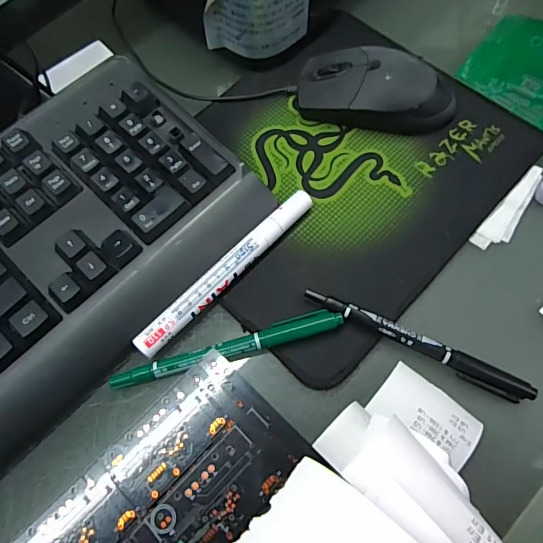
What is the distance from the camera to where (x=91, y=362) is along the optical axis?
0.26m

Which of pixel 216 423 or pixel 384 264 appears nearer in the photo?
pixel 216 423

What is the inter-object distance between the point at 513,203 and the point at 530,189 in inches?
0.65

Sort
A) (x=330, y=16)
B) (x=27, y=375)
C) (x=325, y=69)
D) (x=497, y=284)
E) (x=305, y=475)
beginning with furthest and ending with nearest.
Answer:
(x=330, y=16), (x=325, y=69), (x=497, y=284), (x=27, y=375), (x=305, y=475)

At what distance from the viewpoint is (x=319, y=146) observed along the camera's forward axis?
31.7 cm

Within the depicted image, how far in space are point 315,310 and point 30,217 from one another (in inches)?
7.16

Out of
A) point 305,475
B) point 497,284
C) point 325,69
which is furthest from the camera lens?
point 325,69

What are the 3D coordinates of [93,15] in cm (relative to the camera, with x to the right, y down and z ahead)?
(-15.3, -22.0, 37.2)

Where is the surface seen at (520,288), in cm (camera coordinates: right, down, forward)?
(15.8, 1.1, 27.5)

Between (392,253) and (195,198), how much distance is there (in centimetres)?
13.2

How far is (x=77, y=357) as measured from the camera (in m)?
0.25

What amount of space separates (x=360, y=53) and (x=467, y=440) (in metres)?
0.26

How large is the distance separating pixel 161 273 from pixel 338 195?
0.430 feet

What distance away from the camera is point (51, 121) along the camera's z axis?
11.30 inches

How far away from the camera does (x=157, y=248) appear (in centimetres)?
27.0

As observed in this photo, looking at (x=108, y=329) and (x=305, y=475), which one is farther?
(x=108, y=329)

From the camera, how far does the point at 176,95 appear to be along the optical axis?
0.33m

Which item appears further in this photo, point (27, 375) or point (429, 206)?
point (429, 206)

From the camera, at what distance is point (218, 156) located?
0.28 meters

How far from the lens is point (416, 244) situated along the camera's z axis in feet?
0.93

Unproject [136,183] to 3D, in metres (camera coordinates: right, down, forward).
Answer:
(-0.085, -0.055, 0.271)

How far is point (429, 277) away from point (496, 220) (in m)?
0.06

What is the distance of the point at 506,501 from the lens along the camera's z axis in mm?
232
